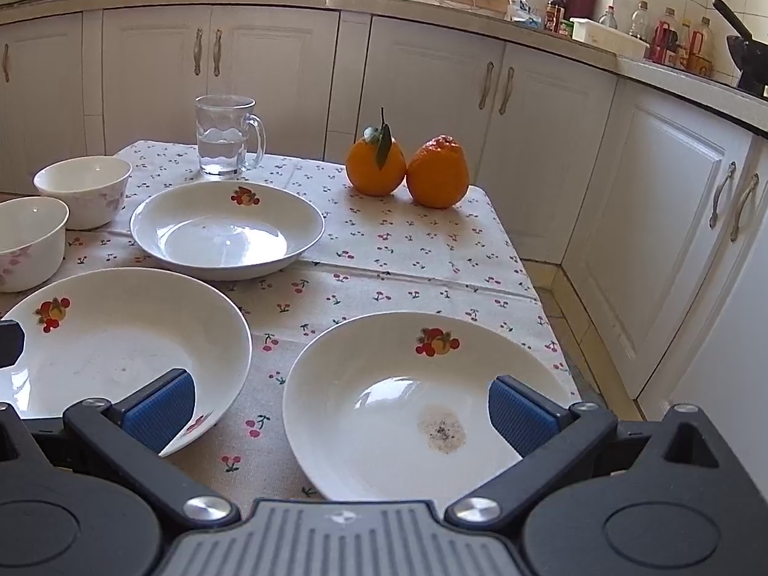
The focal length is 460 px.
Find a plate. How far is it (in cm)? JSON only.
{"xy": [101, 332], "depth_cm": 29.5}
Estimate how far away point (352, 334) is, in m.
0.30
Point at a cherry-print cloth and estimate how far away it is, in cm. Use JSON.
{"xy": [384, 255], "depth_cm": 46.1}
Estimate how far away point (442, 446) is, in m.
0.26
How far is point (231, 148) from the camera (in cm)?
56.2
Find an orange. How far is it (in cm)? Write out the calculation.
Location: (438, 169)
Opposite edges: (427, 142), (446, 207)
Span in the image = sqrt((446 - 427)^2 + (207 - 142)^2) = 68 px
Physical span: about 8.6 cm
Distance from the camera = focal length * physical span / span in the image = 460 * 8.6 / 68 = 58.2 cm
